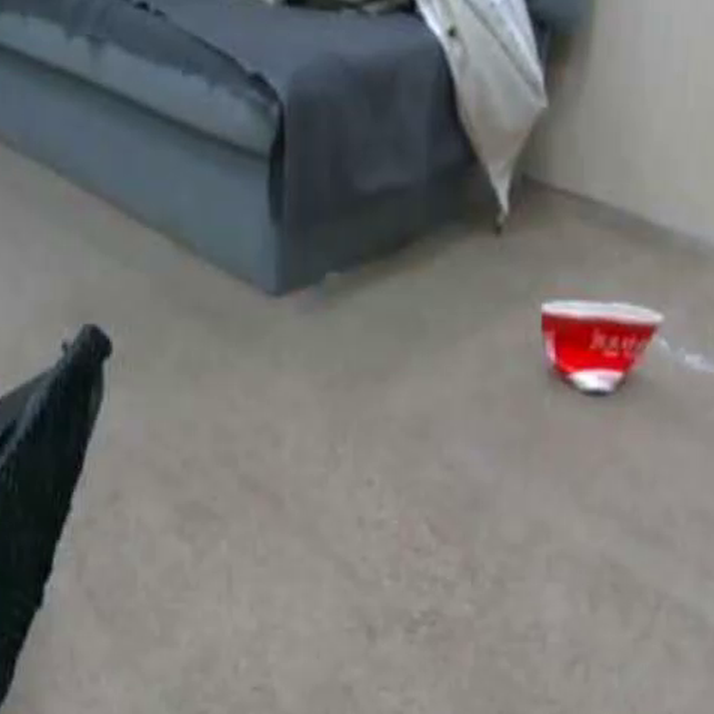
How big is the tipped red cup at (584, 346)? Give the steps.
Actual span ≈ 12.9 cm
Edges: (544, 345), (645, 350)
Apparent span = √((645 - 544)² + (350 - 345)²) = 101 px
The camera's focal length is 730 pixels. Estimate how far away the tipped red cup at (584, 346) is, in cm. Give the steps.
Depth = focal length · actual span / apparent span = 730 · 12.9 / 101 = 93.2 cm
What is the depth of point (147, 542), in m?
0.718
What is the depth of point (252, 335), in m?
1.035
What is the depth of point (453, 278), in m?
1.205
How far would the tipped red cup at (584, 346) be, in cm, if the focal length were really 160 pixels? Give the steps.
Depth = focal length · actual span / apparent span = 160 · 12.9 / 101 = 20.4 cm
